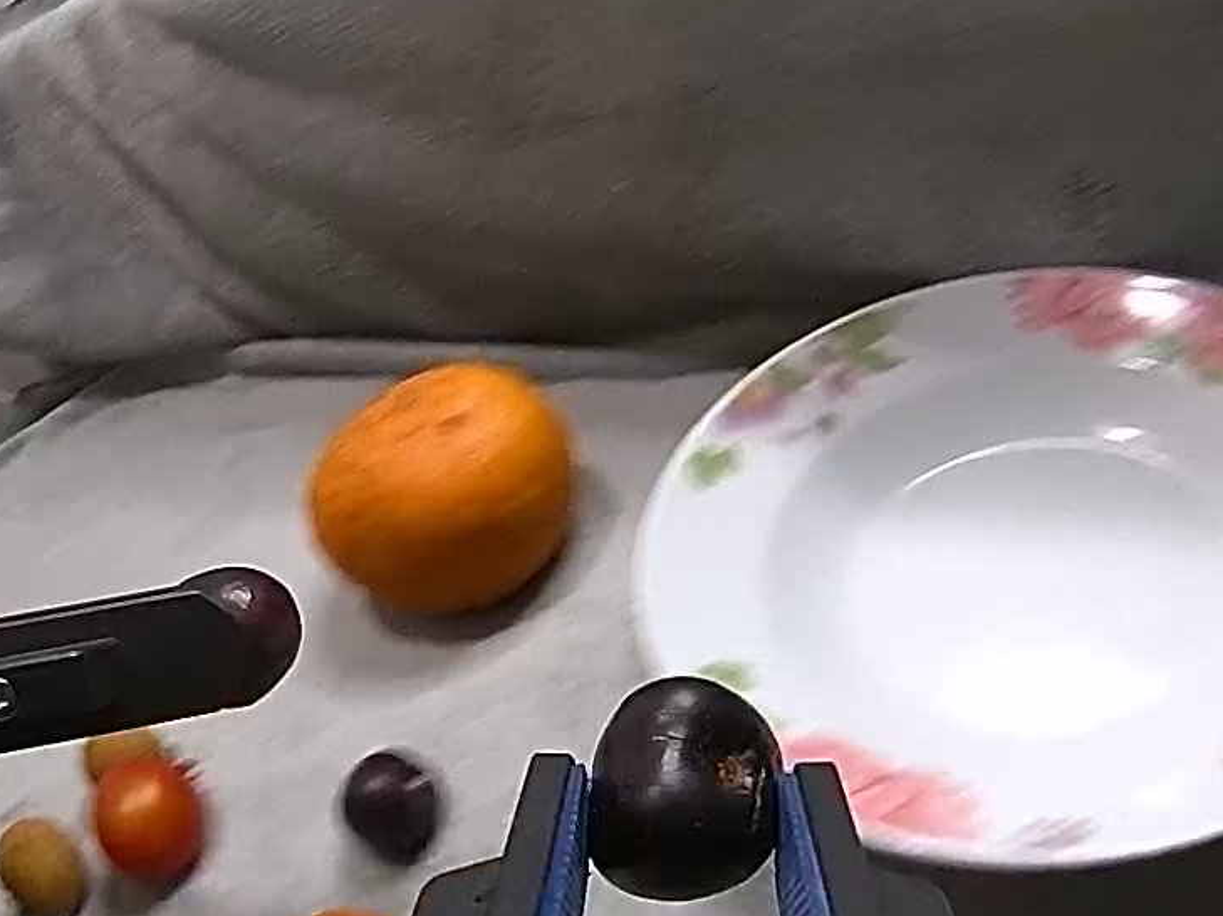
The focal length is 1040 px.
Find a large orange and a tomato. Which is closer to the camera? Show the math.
Large orange: at (442, 489), depth ≈ 25.0 cm
Tomato: at (143, 806), depth ≈ 22.6 cm
Comparison: 22.6 < 25.0
Closer: tomato
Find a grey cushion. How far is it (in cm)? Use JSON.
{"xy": [395, 124], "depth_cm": 30.9}
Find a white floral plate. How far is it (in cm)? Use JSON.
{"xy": [1084, 564], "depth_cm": 22.7}
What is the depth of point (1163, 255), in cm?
25.3
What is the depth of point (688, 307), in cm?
33.3
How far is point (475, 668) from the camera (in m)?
0.263
